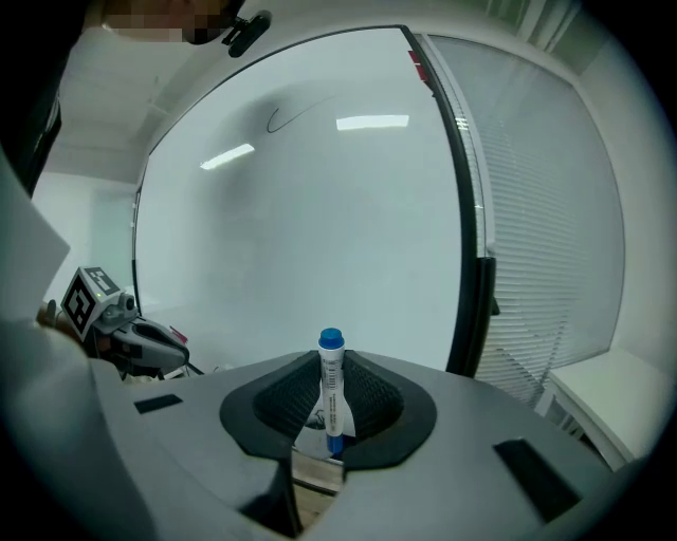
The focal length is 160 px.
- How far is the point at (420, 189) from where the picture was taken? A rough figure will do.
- 16 cm
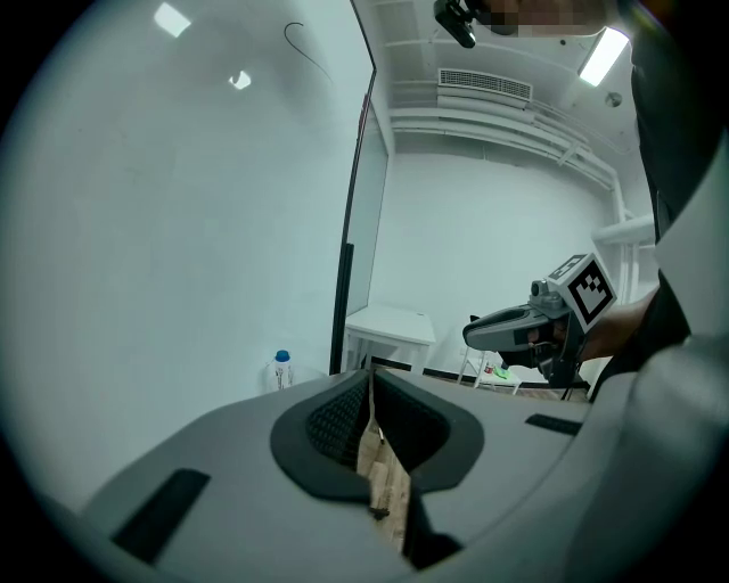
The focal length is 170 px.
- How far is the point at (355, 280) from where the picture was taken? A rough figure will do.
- 136 cm
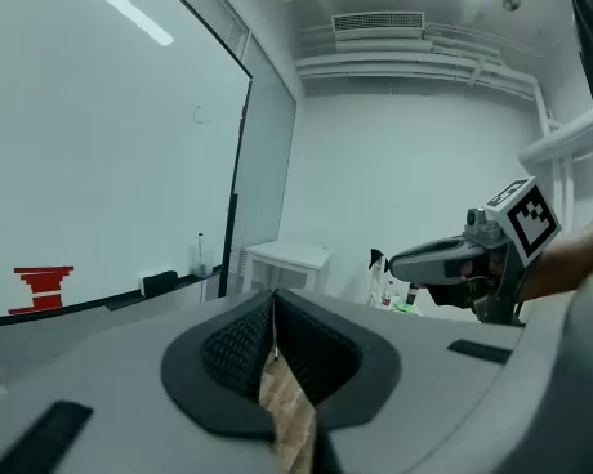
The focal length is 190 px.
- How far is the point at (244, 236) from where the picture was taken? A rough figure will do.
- 153 cm
